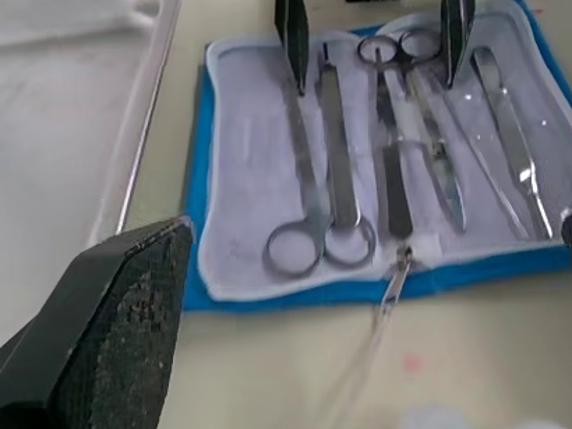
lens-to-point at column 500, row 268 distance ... 20.2 centimeters
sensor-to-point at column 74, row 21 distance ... 37.4 centimeters
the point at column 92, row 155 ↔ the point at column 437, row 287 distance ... 19.5 centimeters
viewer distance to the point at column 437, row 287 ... 20.7 centimeters
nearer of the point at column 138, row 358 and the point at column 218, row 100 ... the point at column 138, row 358
